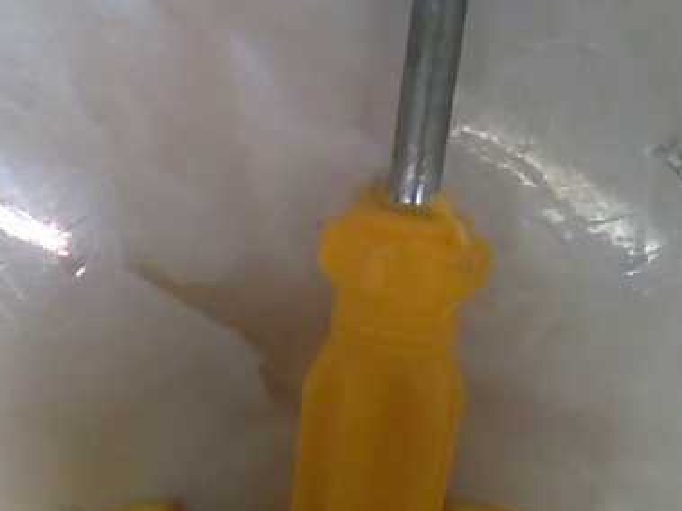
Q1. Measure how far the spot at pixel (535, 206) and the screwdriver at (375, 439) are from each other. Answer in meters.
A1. About 0.033 metres.

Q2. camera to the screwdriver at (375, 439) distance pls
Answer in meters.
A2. About 0.072 metres.

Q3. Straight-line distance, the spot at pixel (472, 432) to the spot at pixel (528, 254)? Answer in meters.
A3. About 0.024 metres.

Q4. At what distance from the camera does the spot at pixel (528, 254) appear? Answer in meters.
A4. About 0.084 metres.

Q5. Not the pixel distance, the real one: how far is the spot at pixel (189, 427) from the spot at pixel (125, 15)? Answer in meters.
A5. About 0.049 metres.

